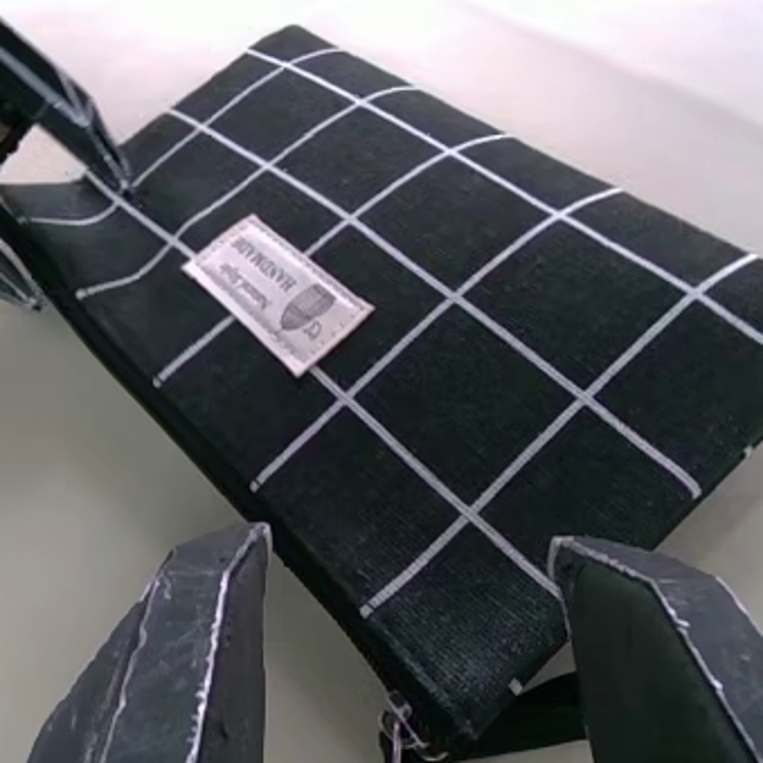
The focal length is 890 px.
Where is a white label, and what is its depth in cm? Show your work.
Location: (277, 291)
Opposite edges: (246, 322), (308, 256)
Span in the image = √((308 − 246)² + (322 − 256)²) = 91 px
True span ≈ 2.5 cm
Distance from the camera = focal length × true span ÷ span in the image = 890 × 2.5 ÷ 91 = 24.5 cm
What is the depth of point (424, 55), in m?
0.299
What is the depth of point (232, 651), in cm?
7.2
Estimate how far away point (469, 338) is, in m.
0.216
